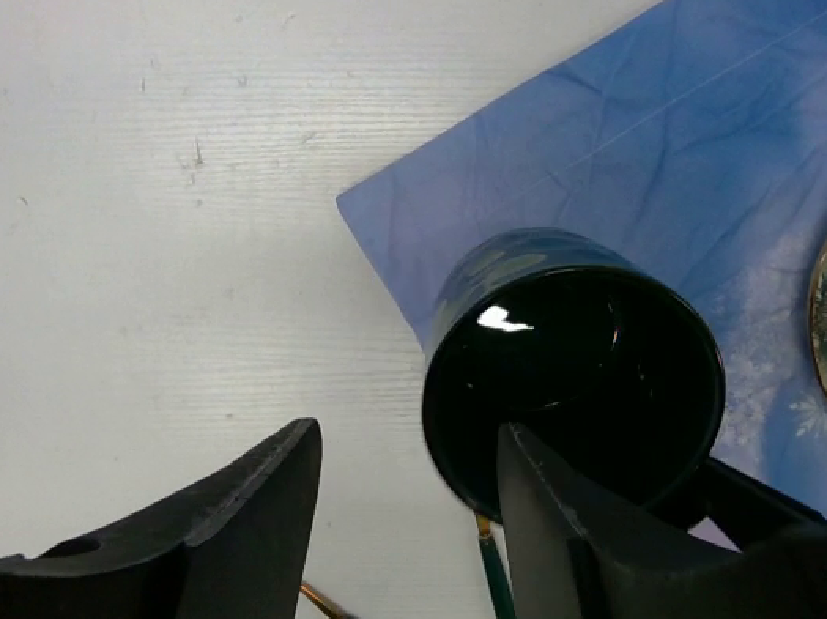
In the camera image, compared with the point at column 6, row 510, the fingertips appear higher.
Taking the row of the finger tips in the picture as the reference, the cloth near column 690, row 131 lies above it.
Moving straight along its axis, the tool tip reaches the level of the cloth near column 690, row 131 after 0.22 m.
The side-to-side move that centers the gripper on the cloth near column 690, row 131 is 0.14 m right.
